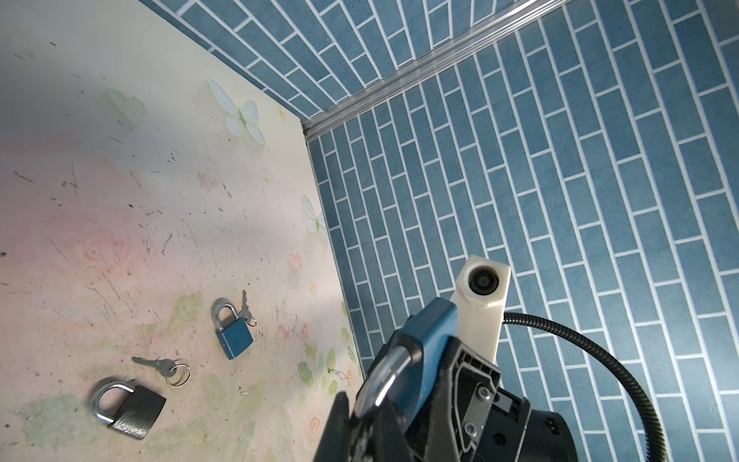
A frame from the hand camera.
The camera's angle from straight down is 72 degrees.
